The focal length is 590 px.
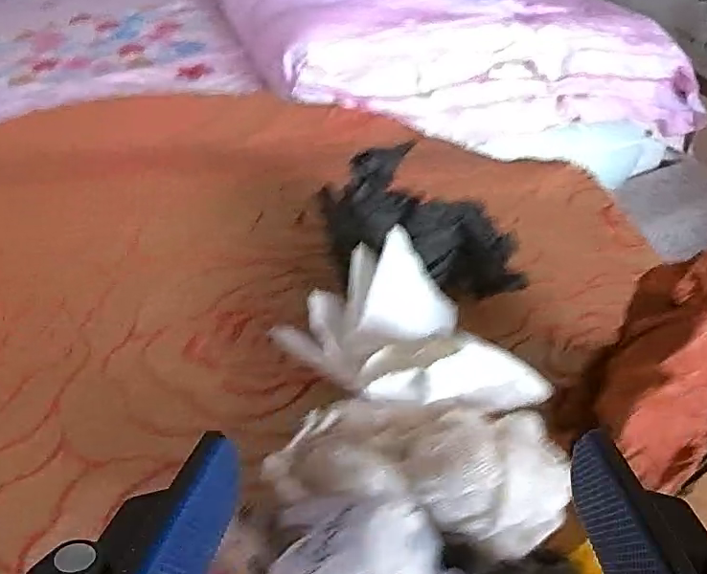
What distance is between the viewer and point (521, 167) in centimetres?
39.7

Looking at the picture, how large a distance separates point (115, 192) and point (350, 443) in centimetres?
22.2

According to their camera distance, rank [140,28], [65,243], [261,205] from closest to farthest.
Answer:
[65,243]
[261,205]
[140,28]

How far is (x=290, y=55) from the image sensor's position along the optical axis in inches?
26.79

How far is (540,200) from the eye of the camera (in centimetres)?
36.5

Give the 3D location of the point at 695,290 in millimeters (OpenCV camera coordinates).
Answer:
(131, 1, 200)

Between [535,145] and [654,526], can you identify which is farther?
[535,145]

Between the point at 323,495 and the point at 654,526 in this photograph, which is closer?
the point at 654,526

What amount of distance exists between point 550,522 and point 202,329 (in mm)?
160

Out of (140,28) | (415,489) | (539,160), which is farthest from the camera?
(140,28)

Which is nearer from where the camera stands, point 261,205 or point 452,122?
point 261,205

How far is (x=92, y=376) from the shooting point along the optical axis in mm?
221

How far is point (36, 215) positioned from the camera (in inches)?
11.64

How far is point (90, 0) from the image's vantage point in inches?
42.69

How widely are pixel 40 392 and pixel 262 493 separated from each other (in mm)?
99

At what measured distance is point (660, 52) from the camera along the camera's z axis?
0.92 meters

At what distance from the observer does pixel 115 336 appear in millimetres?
239

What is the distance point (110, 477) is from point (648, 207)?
1.07 meters

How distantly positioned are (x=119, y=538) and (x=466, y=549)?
0.341ft

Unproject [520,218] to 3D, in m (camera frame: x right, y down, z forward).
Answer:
(0.101, -0.042, 0.347)

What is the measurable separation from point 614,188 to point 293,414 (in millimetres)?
999

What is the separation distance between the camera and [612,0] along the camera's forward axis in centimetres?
213.8

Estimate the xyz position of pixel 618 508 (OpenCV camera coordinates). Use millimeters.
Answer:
(44, 37, 87)
